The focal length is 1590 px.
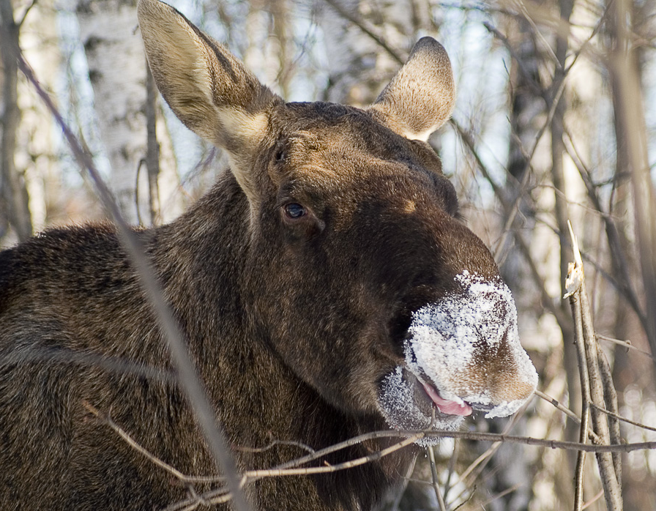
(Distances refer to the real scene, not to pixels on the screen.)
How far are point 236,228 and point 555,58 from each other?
2.69m

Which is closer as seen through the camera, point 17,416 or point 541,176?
point 17,416

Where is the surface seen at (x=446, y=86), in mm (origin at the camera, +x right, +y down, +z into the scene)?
(693, -987, 9242)

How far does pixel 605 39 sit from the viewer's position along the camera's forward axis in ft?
44.3

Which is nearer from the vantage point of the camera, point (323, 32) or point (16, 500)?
point (16, 500)

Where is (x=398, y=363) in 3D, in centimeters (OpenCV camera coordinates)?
(25, 38, 565)

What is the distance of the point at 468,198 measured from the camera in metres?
13.3

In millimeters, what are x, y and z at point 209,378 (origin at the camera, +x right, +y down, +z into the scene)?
(-507, 526, 6765)

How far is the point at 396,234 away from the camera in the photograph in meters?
5.72

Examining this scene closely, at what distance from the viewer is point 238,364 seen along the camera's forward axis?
6.75 metres

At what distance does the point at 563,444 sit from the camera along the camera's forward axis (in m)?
4.80

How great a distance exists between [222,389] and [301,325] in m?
0.59

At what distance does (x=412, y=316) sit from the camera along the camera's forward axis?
5.26 metres

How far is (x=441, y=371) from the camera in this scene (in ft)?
16.4

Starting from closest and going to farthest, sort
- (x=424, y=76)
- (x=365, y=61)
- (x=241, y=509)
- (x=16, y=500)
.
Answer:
(x=241, y=509)
(x=16, y=500)
(x=424, y=76)
(x=365, y=61)

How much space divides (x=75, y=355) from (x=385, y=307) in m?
1.79

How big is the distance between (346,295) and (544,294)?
6.60m

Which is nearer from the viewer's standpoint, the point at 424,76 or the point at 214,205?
the point at 214,205

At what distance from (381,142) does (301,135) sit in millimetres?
344

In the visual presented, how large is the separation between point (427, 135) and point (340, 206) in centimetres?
290

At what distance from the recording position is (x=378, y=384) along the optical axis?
19.2ft

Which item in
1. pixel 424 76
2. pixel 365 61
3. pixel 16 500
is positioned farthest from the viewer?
pixel 365 61

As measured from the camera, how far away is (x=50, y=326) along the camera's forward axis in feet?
23.1
